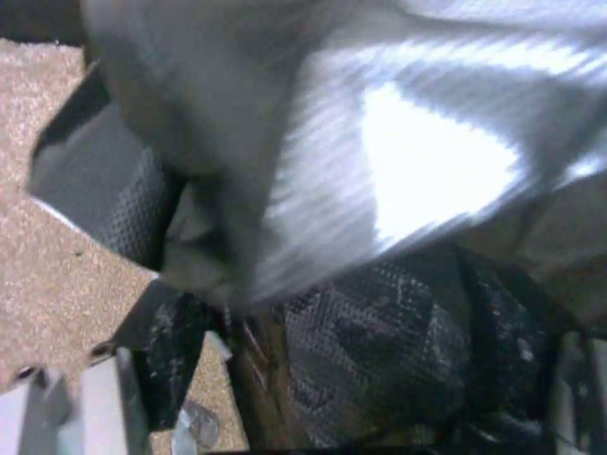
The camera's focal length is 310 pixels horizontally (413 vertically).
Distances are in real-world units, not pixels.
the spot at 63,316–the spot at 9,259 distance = 0.066 m
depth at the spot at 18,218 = 0.300 m
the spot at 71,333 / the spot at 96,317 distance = 0.022 m
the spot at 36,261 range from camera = 0.295 m
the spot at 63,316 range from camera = 0.290 m
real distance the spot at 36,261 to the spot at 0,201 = 0.060 m
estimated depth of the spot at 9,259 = 0.289 m
